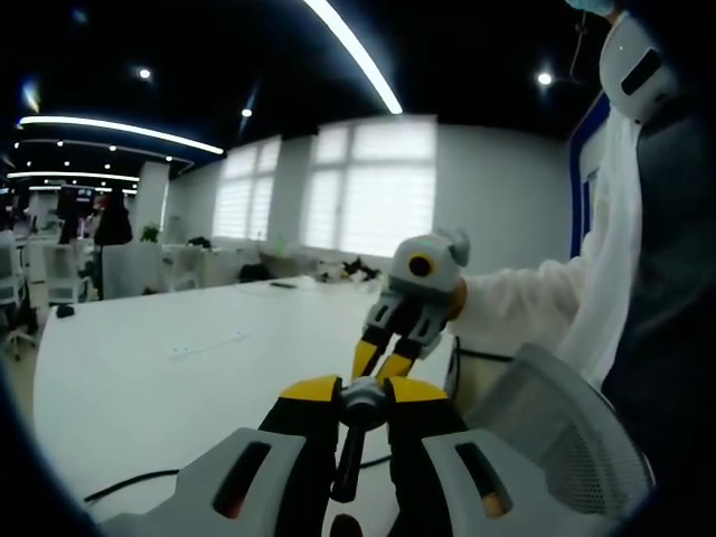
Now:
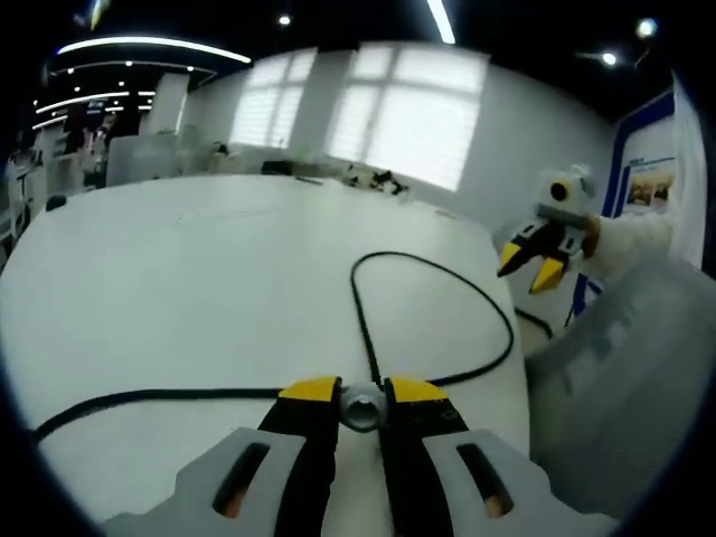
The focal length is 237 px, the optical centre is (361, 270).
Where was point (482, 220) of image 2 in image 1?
hidden
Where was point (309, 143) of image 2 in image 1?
[285, 234]
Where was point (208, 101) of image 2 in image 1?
[189, 191]
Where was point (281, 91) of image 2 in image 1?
[253, 182]
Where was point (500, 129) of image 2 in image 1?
[458, 188]
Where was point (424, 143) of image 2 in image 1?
[390, 220]
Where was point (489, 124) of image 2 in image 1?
[447, 187]
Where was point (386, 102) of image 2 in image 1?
[349, 185]
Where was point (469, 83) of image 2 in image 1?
[422, 149]
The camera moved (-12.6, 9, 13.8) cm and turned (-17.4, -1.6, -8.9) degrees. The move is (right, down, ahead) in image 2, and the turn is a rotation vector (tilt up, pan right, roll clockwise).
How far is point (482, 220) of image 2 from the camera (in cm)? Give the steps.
In image 1: hidden, so can't triangulate
Estimated depth ≈ 214.2 cm
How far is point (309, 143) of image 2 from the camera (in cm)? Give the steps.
In image 1: (285, 234)
Lens distortion: too large to triangulate
Estimated depth ≈ 268.6 cm
